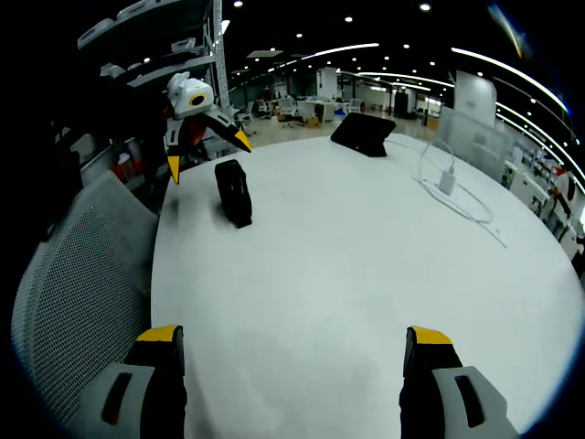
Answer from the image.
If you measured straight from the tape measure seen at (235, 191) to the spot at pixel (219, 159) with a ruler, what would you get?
~16.9 inches

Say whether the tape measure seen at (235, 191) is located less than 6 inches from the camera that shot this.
No

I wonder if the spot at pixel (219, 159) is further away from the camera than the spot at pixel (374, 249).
Yes

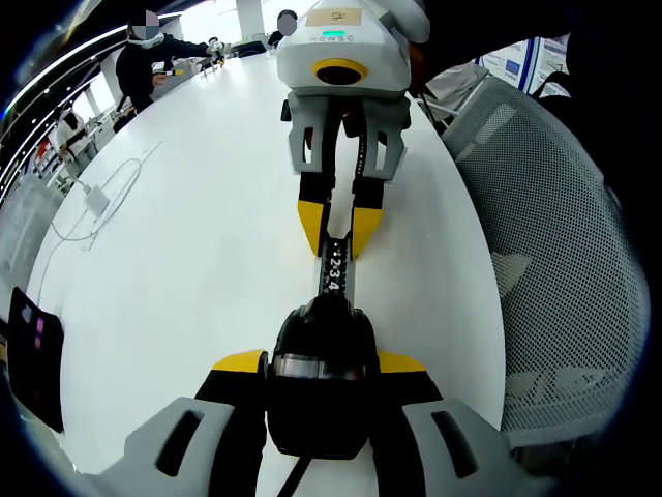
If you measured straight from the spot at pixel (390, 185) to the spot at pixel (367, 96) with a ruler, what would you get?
~5.1 inches

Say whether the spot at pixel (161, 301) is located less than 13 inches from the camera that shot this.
Yes

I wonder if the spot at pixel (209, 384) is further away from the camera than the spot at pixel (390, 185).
No

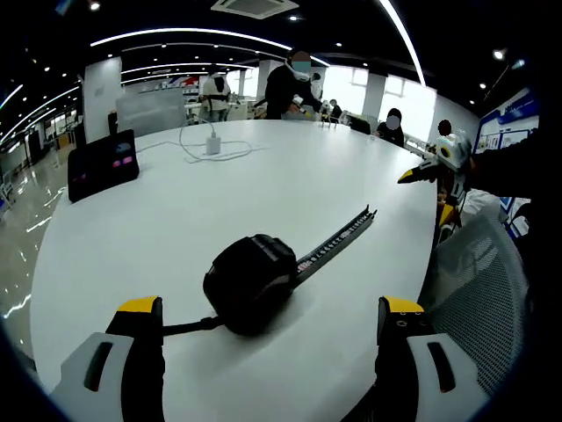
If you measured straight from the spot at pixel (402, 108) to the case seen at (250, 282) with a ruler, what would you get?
~225.0 inches

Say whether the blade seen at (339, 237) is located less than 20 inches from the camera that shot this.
Yes

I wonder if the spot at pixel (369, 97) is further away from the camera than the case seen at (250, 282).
Yes

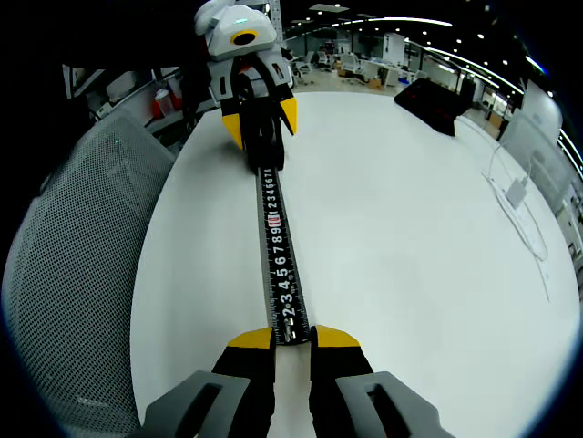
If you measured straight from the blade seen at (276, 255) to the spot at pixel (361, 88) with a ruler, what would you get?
~147.1 inches

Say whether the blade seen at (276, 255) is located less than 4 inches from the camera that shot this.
No

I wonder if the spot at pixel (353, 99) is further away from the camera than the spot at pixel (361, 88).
No

